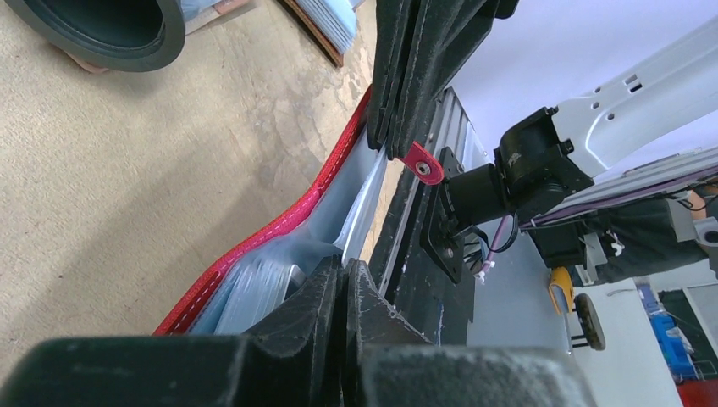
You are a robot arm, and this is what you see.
more remote of pixel column 327, row 43 and pixel column 349, row 271 = Pixel column 327, row 43.
measured depth of pixel column 572, row 160 = 0.33 metres.
range delta pixel column 653, row 47 minus pixel column 96, row 226 = 0.38 metres.
pixel column 227, row 183 z-depth = 0.20 metres.
distance pixel column 349, row 271 to pixel column 653, row 47 = 0.64 metres.
pixel column 674, row 343 depth from viewpoint = 2.13 metres.
pixel column 327, row 43 ↔ pixel column 674, row 343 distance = 2.76 metres.
